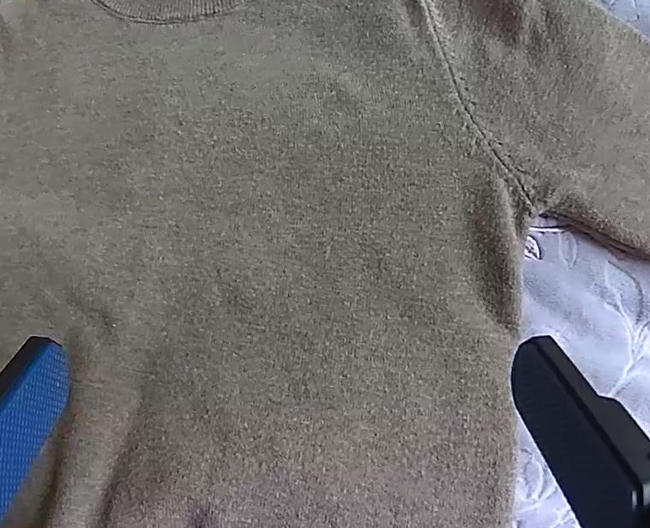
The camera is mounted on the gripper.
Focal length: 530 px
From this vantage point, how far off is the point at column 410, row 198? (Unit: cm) 27.7 centimetres
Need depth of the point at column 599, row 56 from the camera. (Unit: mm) 271 millimetres
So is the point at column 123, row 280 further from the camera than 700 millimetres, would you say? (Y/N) N
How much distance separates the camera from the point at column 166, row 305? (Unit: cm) 27.7 centimetres
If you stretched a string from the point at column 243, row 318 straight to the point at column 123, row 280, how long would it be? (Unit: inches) 2.9 inches
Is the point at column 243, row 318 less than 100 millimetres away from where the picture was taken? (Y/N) N
